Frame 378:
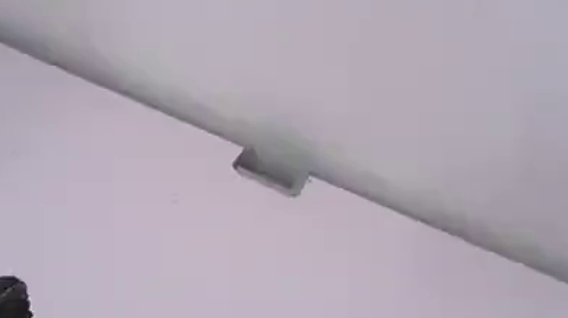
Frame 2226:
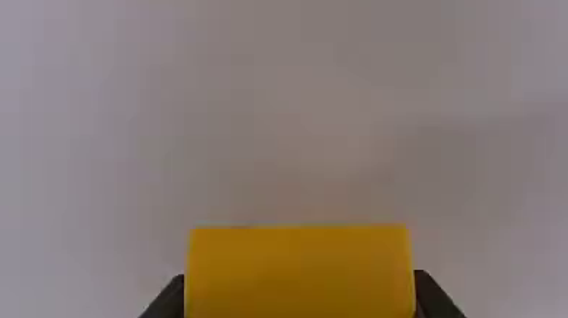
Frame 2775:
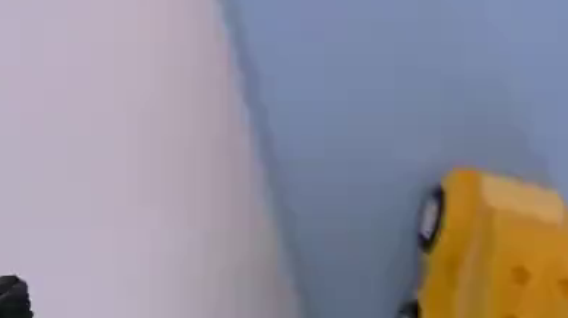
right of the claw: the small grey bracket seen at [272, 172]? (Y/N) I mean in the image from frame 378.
N
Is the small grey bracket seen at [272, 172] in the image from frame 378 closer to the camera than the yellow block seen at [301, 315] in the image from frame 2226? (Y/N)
N
